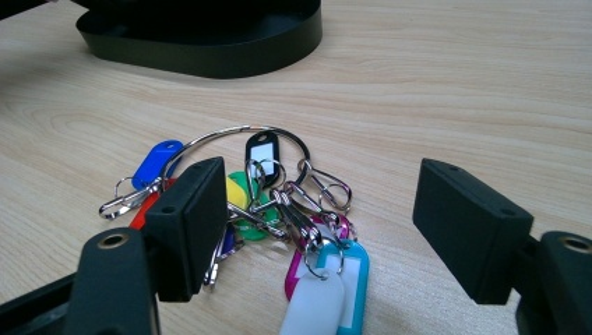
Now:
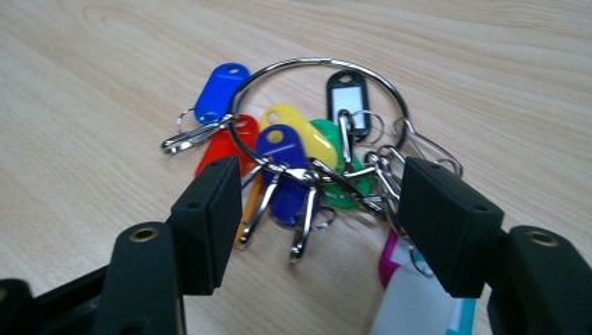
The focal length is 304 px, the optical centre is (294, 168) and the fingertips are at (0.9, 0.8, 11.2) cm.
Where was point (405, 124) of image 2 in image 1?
[305, 164]
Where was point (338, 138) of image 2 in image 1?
[249, 183]
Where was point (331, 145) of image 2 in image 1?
[243, 191]
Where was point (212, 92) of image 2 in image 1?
[150, 164]
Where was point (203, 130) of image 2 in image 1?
[138, 195]
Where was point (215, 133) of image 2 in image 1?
[148, 196]
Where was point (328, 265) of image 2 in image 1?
[241, 291]
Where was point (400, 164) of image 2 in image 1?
[299, 194]
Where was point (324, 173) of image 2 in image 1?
[232, 212]
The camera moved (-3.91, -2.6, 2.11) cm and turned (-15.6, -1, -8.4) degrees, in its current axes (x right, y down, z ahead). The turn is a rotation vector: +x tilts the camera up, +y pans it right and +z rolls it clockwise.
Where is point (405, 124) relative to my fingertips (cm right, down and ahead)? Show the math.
In image 1: (305, 164)
Lens distortion: small
Without the rotation = (305, 164) rotated by (15.6, 1, 8.4) degrees = (318, 81)
Disparity in x = 318 − 405 = -87 px
Pixels from centre = 318 − 294 = 24 px
Depth = (focal length × move right − pixels from centre × move ahead) ÷ disparity = (304 × (-3.91) − 24 × 2.11) ÷ (-87) = (-1188.64 − 50.64) ÷ (-87) = -1239.28 ÷ (-87) = 14.2 cm
Right of the camera = (x − centre x) × depth ÷ focal length = (405 − 294) × 14.2 ÷ 304 = 5.2 cm
Down from the camera = (y − centre y) × depth ÷ focal length = (124 − 168) × 14.2 ÷ 304 = -2.1 cm
From the fingertips = (right, down, depth) − fingertips = (5.2, -2.1, 14.2) − (0.9, 0.8, 11.2) = (4.3, -2.9, 3.0) cm
Between the fingers? no
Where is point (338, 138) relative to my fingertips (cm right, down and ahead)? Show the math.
In image 1: (249, 183)
Lens distortion: small
Without the rotation = (249, 183) rotated by (15.6, 1, 8.4) degrees = (258, 93)
Disparity in x = 258 − 338 = -80 px
Pixels from centre = 258 − 294 = -36 px
Depth = (focal length × move right − pixels from centre × move ahead) ÷ disparity = (304 × (-3.91) − (-36) × 2.11) ÷ (-80) = (-1188.64 − (-75.96)) ÷ (-80) = -1112.68 ÷ (-80) = 13.9 cm
Right of the camera = (x − centre x) × depth ÷ focal length = (338 − 294) × 13.9 ÷ 304 = 2.0 cm
Down from the camera = (y − centre y) × depth ÷ focal length = (138 − 168) × 13.9 ÷ 304 = -1.4 cm
From the fingertips = (right, down, depth) − fingertips = (2.0, -1.4, 13.9) − (0.9, 0.8, 11.2) = (1.1, -2.2, 2.7) cm
Between the fingers? no
